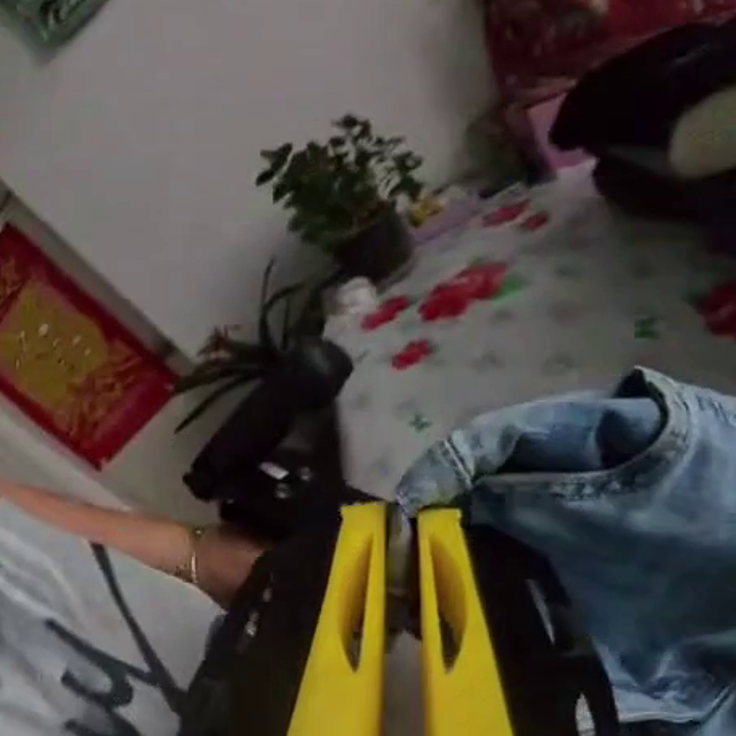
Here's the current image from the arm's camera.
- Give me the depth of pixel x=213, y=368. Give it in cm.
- About 135.7 centimeters
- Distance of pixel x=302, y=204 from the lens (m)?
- About 0.979 meters
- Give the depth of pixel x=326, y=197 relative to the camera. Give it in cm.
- About 97.4 centimeters
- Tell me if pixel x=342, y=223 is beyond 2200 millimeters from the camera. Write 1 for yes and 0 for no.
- 0
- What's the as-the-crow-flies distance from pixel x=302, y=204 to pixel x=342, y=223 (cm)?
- About 9.5 centimeters
